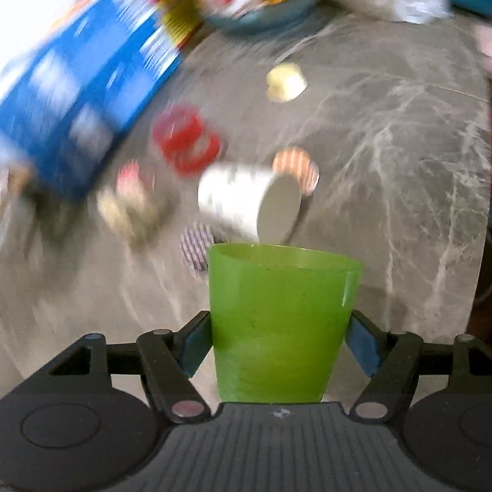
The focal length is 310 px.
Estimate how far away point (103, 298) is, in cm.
32.8
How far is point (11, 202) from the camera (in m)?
0.367
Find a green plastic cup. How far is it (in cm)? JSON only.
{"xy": [279, 303], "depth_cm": 12.4}
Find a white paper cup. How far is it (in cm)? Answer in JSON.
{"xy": [254, 200], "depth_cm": 24.8}
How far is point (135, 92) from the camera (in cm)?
41.4
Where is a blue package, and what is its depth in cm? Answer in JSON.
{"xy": [85, 87], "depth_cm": 32.8}
